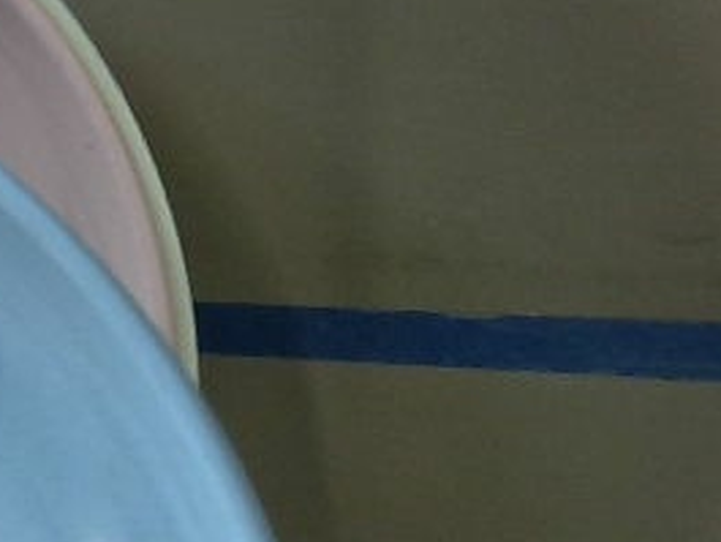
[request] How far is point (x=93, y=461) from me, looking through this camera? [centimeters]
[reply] 17.7
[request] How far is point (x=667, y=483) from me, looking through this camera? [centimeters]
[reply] 22.0
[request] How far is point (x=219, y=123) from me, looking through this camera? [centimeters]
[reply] 23.2
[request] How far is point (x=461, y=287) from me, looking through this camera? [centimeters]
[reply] 22.5
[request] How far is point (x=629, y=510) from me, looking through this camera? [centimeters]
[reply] 22.2
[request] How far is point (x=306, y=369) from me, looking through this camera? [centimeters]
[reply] 23.3
